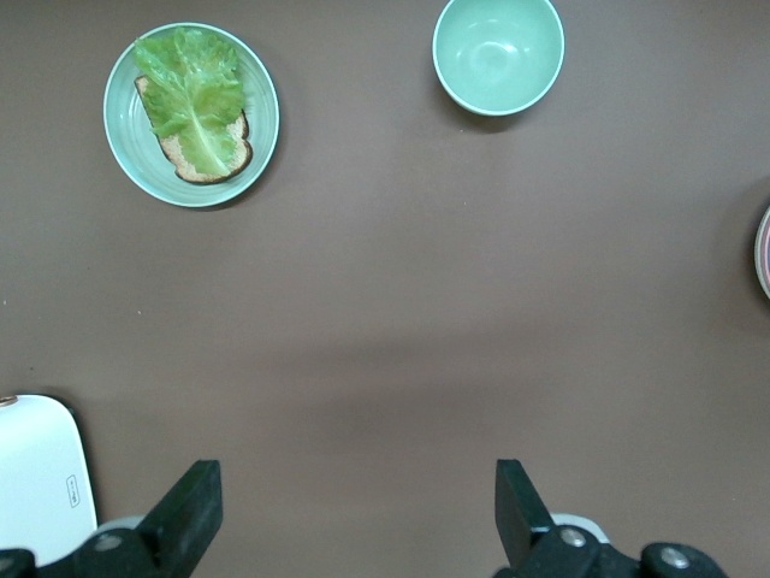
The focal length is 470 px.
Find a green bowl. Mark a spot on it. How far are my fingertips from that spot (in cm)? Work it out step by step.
Where the fingertips would meet: pixel (359, 470), depth ≈ 16.4 cm
Green bowl: pixel (498, 48), depth ≈ 51.5 cm
Ahead = object depth - fingertip depth = 51.5 - 16.4 = 35.1 cm
Right of the fingertips ≈ 13.2 cm
Down from the fingertips ≈ -33.5 cm
Distance = √(ahead² + right² + down²) = √(35.1² + 13.2² + (-33.5)²) = 50.3 cm
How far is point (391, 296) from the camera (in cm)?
56.2
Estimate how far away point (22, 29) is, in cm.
54.1
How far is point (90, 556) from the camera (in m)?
0.099
